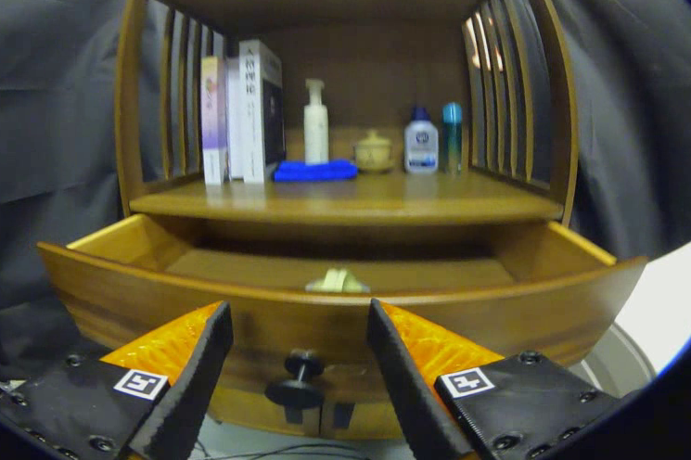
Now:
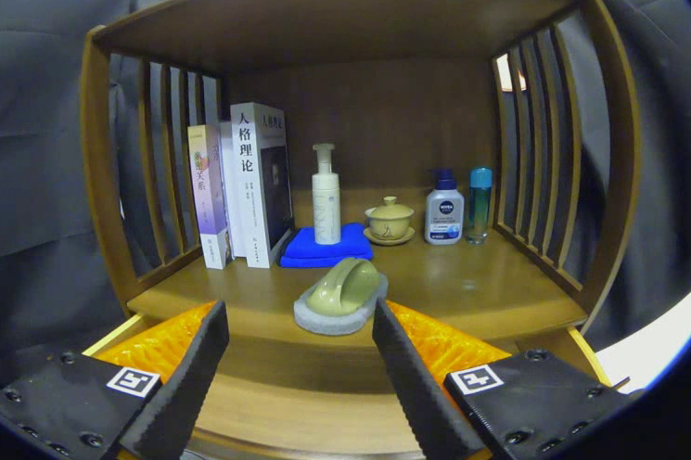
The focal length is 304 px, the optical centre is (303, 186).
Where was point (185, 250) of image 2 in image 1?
[187, 170]
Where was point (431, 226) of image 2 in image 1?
[410, 155]
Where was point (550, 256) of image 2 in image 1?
[518, 174]
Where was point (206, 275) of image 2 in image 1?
[205, 190]
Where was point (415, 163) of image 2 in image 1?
[396, 108]
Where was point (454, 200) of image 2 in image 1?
[429, 132]
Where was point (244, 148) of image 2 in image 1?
[249, 75]
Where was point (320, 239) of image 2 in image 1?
[310, 160]
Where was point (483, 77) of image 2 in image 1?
[454, 39]
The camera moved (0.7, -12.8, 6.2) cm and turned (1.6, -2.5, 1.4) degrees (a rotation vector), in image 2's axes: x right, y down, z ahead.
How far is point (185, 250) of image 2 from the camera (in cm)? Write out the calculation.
Same point in image 1: (187, 170)
Lens distortion: too large to triangulate
Depth: about 45.1 cm
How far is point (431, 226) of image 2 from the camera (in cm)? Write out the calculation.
Same point in image 1: (410, 155)
Lens distortion: too large to triangulate
Depth: about 46.4 cm
